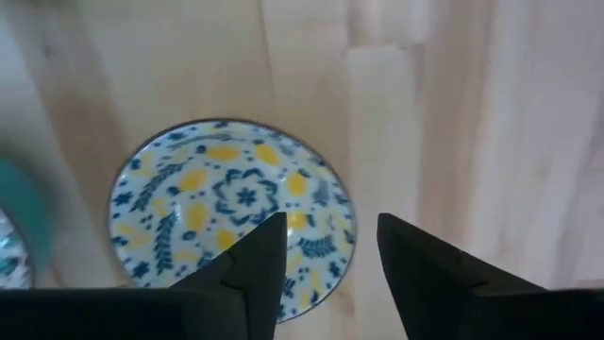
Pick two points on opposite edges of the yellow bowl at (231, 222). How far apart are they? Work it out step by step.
Actual size ≈ 11.5 cm
Opposite edges: (115, 183), (354, 245)
Apparent size = √((354 - 115)² + (245 - 183)²) = 247 px
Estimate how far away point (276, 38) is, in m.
0.164
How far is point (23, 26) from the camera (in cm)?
15.8
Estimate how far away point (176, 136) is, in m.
0.129
